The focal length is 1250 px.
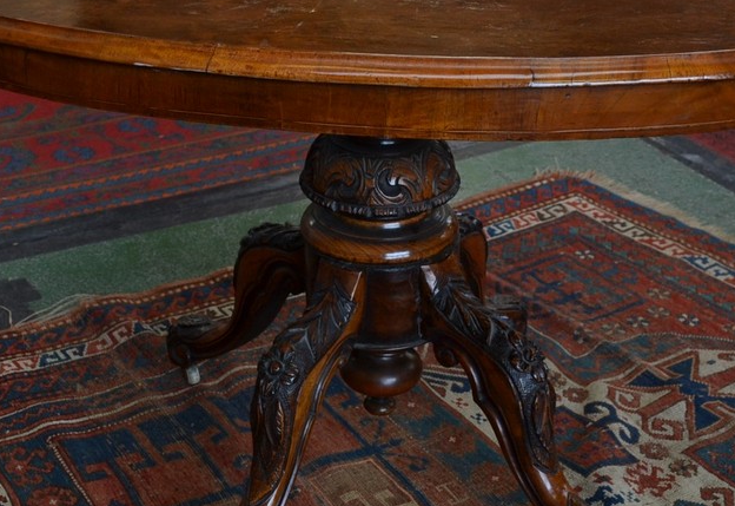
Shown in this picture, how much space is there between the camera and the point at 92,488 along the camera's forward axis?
5.01ft

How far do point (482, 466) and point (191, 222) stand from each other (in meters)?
0.84

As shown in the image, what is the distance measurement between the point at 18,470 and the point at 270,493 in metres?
0.41

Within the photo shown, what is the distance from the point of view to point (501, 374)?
1.34m

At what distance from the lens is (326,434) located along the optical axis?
1.62 metres

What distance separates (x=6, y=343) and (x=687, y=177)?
1272mm

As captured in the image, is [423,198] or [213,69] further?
[423,198]

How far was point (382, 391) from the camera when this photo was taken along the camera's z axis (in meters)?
1.44

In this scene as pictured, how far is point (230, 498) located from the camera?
1.51m

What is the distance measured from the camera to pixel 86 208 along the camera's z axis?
7.38 ft

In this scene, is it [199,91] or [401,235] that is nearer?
[199,91]

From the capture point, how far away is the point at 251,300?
1.63 meters

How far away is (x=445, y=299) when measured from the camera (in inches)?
54.9

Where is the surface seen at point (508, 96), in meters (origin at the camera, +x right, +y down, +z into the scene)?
(0.10, -0.11, 0.91)

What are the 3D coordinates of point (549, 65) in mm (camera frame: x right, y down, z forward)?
(132, -136, 904)

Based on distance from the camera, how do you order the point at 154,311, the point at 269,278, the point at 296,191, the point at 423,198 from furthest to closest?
the point at 296,191, the point at 154,311, the point at 269,278, the point at 423,198

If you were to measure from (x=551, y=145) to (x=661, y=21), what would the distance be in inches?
59.1

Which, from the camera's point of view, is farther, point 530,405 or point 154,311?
point 154,311

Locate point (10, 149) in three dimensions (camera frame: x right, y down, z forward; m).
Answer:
(-0.71, -0.21, 2.50)

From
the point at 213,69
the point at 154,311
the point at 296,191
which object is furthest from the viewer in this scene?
the point at 296,191

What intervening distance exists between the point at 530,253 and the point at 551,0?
102 centimetres

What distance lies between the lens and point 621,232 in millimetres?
2122

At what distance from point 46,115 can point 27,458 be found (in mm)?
1242
